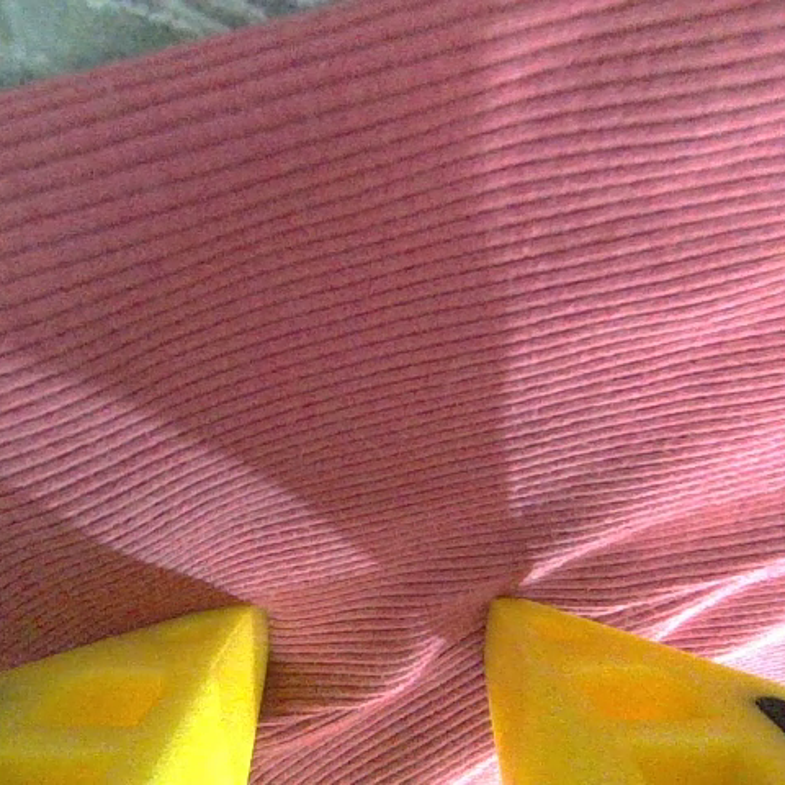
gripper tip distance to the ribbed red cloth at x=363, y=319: 51 mm.
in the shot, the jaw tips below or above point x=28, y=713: Above.
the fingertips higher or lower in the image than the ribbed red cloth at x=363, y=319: Lower.
